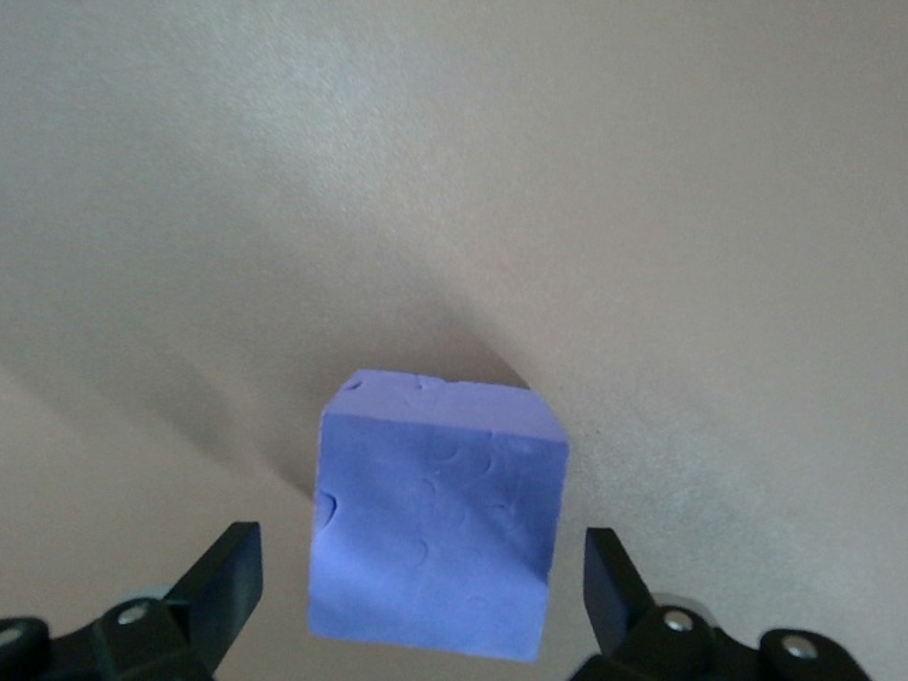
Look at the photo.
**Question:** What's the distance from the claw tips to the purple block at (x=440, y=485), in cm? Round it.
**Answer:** It measures 4 centimetres.

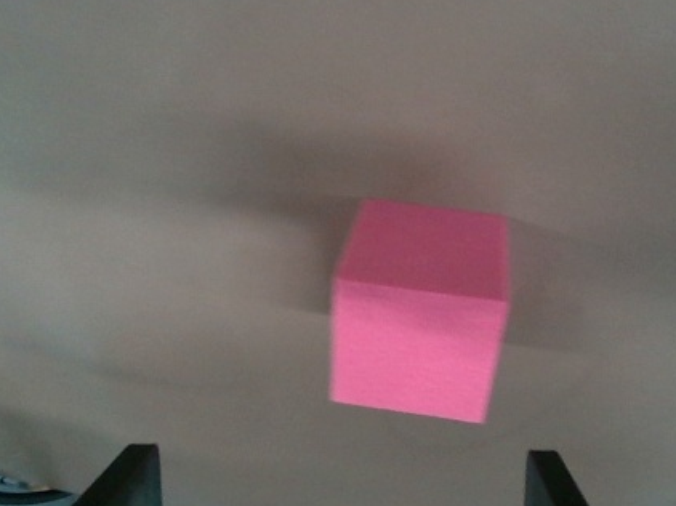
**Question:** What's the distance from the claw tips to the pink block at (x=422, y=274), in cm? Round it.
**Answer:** It measures 8 centimetres.

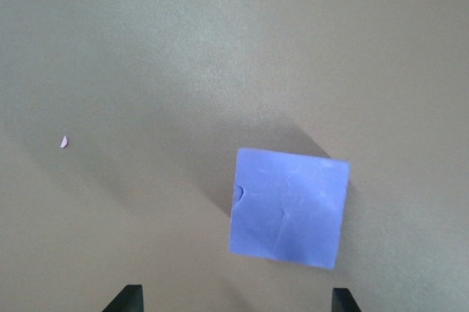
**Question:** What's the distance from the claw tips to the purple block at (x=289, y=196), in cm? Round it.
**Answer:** It measures 6 centimetres.

